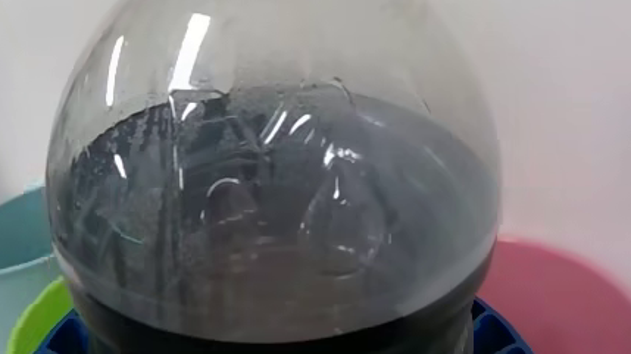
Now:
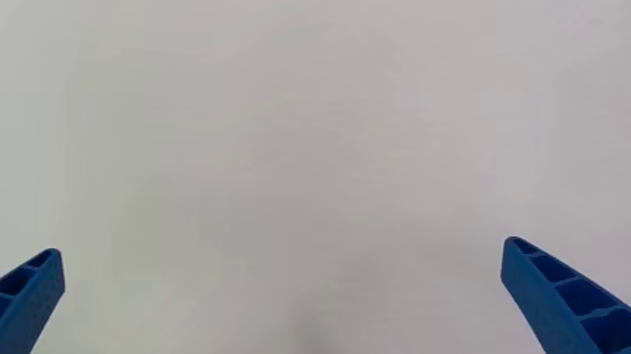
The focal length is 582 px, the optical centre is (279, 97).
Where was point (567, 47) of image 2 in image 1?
out of view
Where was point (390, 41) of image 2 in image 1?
out of view
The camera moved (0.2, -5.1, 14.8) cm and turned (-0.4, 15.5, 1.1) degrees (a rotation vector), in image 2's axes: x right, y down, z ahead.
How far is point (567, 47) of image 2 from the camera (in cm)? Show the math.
In image 1: out of view, so can't triangulate
Depth ≈ 15.9 cm
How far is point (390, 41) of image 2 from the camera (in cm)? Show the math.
In image 1: out of view, so can't triangulate
Depth ≈ 18.1 cm
